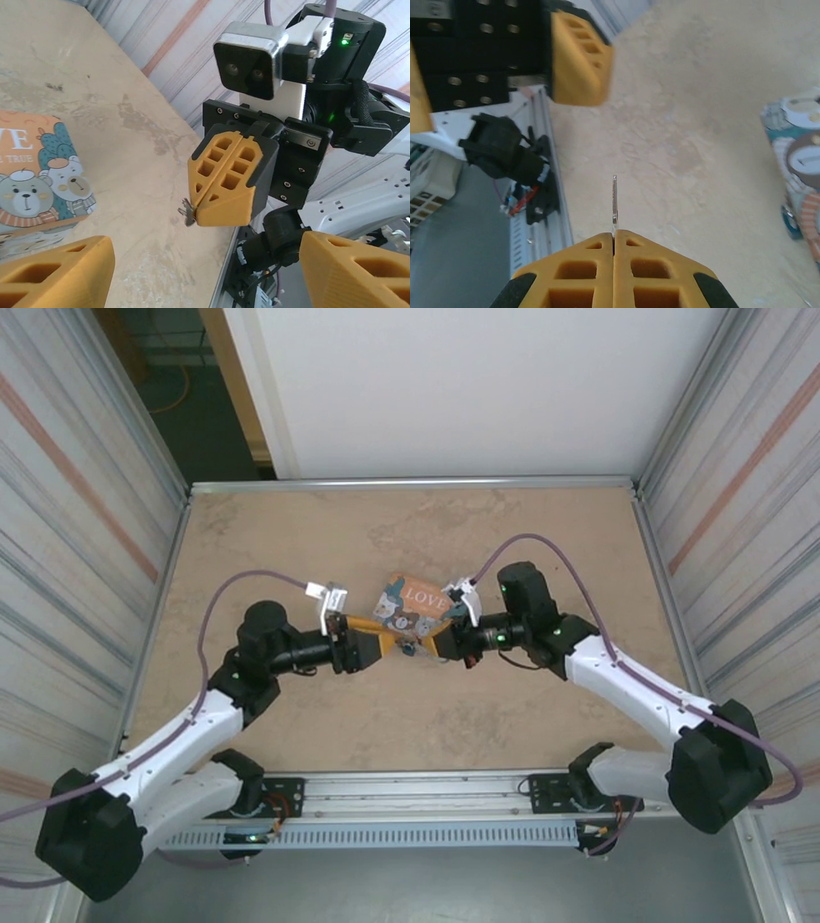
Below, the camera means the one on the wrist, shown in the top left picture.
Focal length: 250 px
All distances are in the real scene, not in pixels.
- est. distance pixel <83, 35> to pixel <275, 24>: 19.0 inches
- closer one (pixel <275, 24>, pixel <255, 189>): Pixel <255, 189>
- pixel <16, 148> distance to camera: 9.3 inches
- pixel <281, 264> depth estimate: 17.4 inches
- pixel <83, 35> distance to camera: 23.8 inches
